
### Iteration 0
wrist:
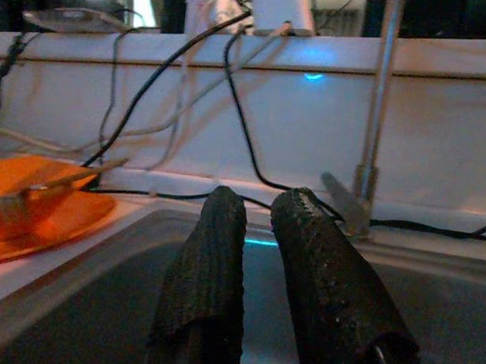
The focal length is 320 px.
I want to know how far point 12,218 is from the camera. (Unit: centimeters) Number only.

28.2

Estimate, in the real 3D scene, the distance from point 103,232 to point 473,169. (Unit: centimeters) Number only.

45.2

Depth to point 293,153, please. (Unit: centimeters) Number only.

42.6


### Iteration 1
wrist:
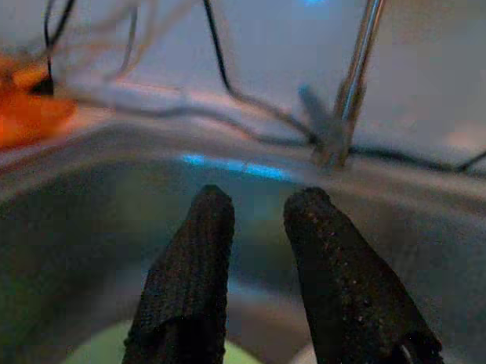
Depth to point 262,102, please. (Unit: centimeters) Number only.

38.8

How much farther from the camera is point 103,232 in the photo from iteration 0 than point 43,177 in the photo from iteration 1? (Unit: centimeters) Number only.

9.7

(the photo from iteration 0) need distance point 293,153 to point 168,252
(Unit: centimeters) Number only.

20.7

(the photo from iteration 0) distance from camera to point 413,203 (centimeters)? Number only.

41.6

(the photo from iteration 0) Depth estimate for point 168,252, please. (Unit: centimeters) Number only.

35.4

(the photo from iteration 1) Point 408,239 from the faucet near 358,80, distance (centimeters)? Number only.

16.7

